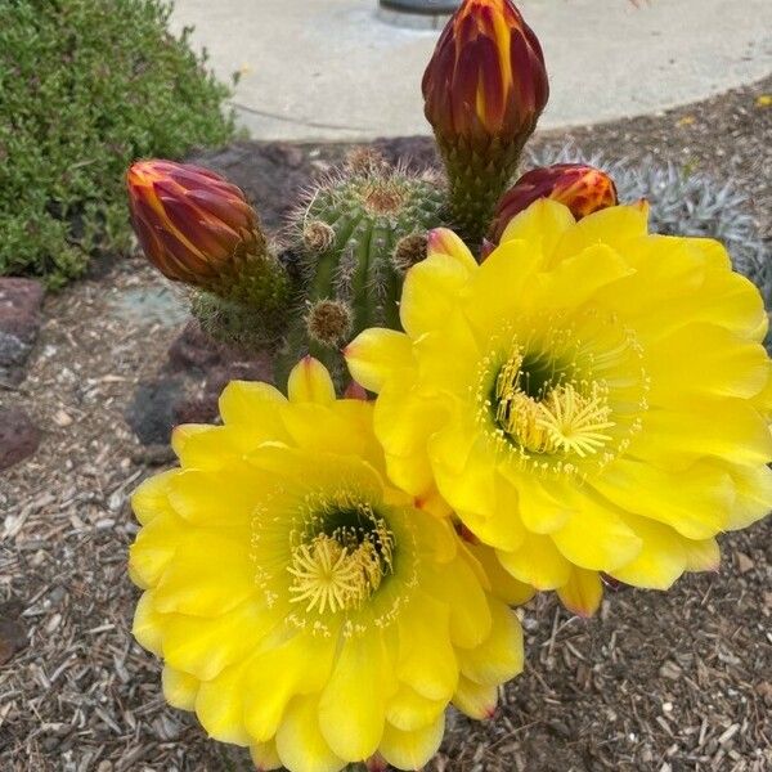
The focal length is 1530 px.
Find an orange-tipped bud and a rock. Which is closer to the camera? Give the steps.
Orange-tipped bud: at (192, 221), depth ≈ 65.0 cm
Rock: at (191, 385), depth ≈ 106.0 cm
Comparison: 65.0 < 106.0
Answer: orange-tipped bud
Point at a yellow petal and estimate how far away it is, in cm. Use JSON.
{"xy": [357, 698], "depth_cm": 59.1}
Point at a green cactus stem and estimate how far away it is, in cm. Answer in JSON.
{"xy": [355, 254], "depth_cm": 71.4}
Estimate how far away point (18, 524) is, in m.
1.006
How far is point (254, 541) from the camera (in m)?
0.618
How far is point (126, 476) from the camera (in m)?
1.039
